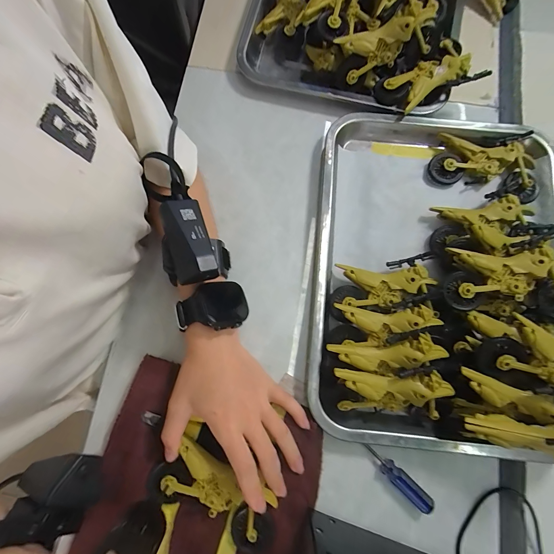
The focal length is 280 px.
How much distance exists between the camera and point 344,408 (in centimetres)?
26.2

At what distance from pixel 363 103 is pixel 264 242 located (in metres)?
0.20

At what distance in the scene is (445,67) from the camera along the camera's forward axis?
320mm

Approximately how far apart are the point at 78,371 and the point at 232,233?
0.645 feet

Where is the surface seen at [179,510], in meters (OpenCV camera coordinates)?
(-0.088, 0.211, 0.257)

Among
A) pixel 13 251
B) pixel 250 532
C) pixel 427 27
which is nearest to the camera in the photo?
pixel 13 251

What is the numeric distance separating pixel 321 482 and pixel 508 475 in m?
0.18

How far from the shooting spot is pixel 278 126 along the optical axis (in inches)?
13.79

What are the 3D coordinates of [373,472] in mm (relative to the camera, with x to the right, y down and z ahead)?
(94, 189, 275)

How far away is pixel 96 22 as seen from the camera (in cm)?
17.7

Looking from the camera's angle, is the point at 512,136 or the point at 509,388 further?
the point at 512,136

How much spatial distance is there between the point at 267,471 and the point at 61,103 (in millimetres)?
305

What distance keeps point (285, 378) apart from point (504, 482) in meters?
0.23

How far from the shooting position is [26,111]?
0.14 m

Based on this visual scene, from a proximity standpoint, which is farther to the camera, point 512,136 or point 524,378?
point 512,136

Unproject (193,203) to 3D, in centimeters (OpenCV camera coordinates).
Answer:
(-7.1, -6.3, 24.3)

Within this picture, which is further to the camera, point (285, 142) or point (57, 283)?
point (285, 142)

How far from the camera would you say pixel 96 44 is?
0.18 metres

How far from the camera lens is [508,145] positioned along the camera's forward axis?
32.5cm

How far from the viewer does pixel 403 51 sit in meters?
0.33

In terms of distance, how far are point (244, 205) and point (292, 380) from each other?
0.661 feet

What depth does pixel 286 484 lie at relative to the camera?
26.2cm

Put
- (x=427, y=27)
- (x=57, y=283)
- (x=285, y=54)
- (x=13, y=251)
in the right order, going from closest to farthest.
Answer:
1. (x=13, y=251)
2. (x=57, y=283)
3. (x=427, y=27)
4. (x=285, y=54)
